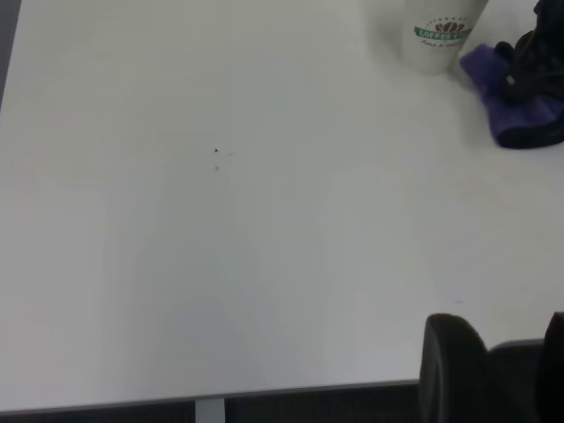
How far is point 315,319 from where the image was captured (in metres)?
0.50

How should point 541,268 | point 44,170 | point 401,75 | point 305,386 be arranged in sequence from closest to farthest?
point 305,386
point 541,268
point 44,170
point 401,75

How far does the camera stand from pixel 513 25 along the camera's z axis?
2.116ft

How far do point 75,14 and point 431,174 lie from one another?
43.0 cm

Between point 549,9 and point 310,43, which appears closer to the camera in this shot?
point 549,9

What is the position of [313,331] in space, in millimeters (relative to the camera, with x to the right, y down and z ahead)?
(27, 103, 493)

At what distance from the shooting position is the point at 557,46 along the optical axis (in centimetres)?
49.5

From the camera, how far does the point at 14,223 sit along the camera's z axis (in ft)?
1.78

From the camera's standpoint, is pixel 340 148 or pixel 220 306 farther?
pixel 340 148

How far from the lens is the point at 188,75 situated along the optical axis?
2.033ft

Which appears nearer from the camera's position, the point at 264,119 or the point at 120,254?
the point at 120,254

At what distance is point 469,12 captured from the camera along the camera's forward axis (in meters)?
0.54

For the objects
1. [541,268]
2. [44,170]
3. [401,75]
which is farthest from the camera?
[401,75]

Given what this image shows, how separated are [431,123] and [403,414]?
823 mm

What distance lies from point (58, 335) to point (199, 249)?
0.14 m

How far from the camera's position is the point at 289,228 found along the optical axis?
537 mm

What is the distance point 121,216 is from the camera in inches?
21.47

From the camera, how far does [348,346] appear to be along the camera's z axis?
19.16 inches

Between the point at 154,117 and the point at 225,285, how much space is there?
0.649ft

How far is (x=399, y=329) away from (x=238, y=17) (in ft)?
1.27

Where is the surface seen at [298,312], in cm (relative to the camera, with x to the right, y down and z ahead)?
(1.4, 8.8, 50.0)

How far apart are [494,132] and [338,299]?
0.754 feet

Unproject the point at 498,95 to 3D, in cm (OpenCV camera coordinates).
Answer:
(20.9, -11.3, 56.7)
